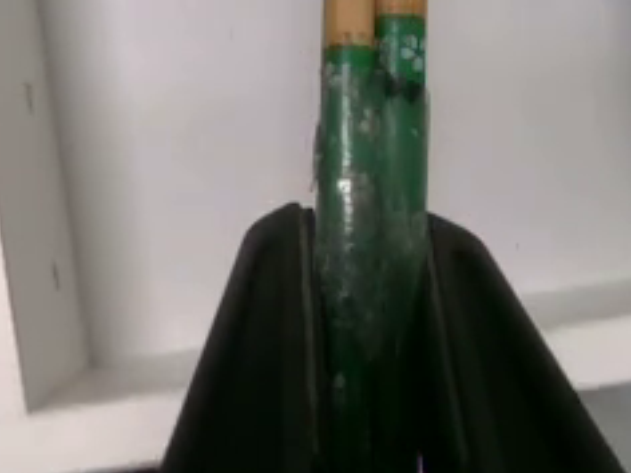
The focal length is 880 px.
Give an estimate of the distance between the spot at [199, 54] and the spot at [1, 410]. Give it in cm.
around 17.8 cm
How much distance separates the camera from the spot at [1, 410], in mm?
around 224 mm
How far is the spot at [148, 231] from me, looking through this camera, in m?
around 0.349 m
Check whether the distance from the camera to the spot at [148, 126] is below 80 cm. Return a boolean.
true
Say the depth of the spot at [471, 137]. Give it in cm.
around 35.6 cm
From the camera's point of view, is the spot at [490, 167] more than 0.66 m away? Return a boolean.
false
